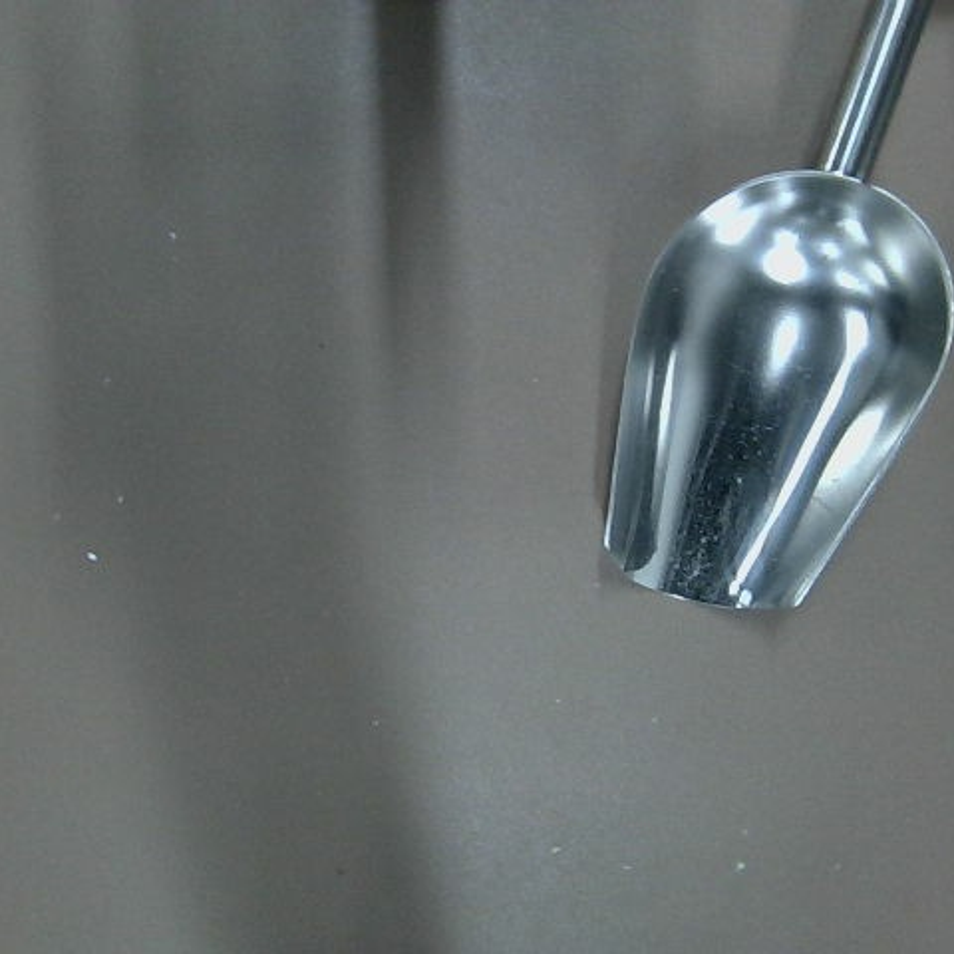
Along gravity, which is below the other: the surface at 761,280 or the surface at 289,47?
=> The surface at 289,47.
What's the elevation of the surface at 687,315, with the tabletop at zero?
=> 1.2 inches.
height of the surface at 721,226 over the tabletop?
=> 1.4 inches.
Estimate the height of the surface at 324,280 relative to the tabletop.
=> 0.0 inches.
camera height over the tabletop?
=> 13.0 inches.
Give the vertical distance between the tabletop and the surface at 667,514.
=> 0.6 inches.
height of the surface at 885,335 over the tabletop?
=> 1.3 inches.
